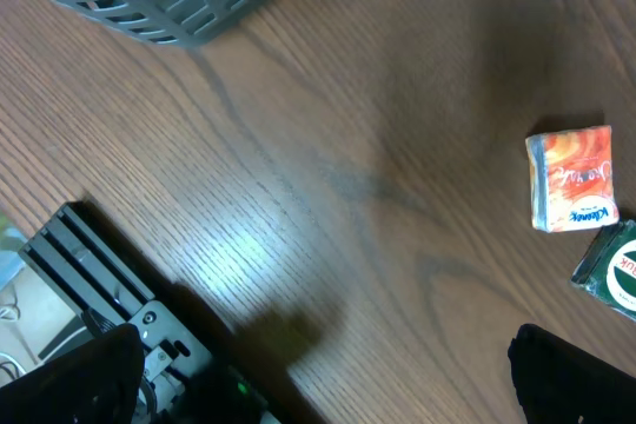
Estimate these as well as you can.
Question: Determine whether the green box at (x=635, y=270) is within 20 cm of the end-effector fingertips.
A) No
B) Yes
Answer: A) No

Question: Determine whether the orange packet is within 60 cm of the end-effector fingertips.
A) Yes
B) No
Answer: A) Yes

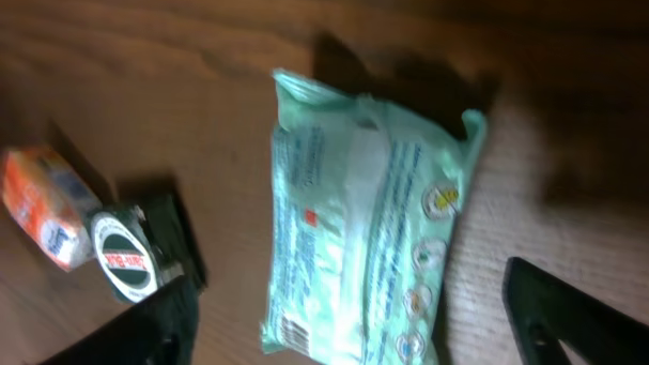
Question: Determine whether the teal packet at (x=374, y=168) is within 9 cm of the end-effector fingertips.
A) No
B) Yes
Answer: B) Yes

